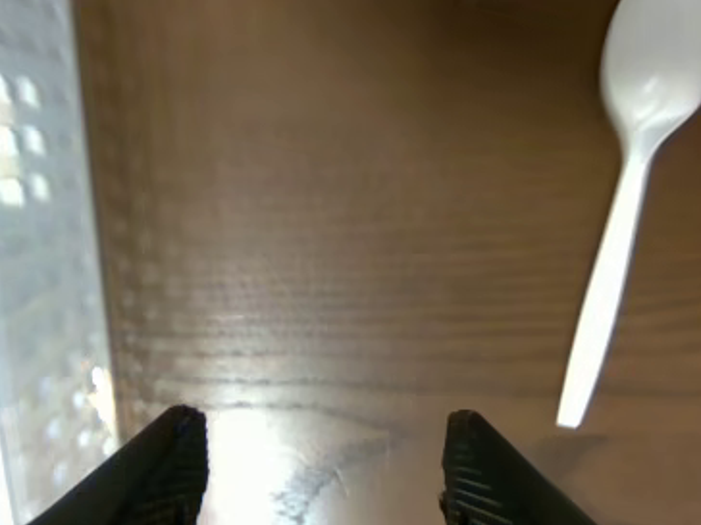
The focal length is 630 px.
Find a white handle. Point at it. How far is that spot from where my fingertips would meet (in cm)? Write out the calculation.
Where the fingertips would meet: pixel (320, 457), depth ≈ 9.5 cm
White handle: pixel (599, 314), depth ≈ 22.4 cm
Forward = object depth - fingertip depth = 22.4 - 9.5 = 12.9 cm
Right of the fingertips ≈ 10.0 cm
Down from the fingertips ≈ -0.4 cm
Straight-line distance = √(forward² + right² + down²) = √(12.9² + 10.0² + (-0.4)²) = 16.3 cm
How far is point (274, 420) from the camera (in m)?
0.233
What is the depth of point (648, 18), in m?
0.208
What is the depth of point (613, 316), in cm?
22.4
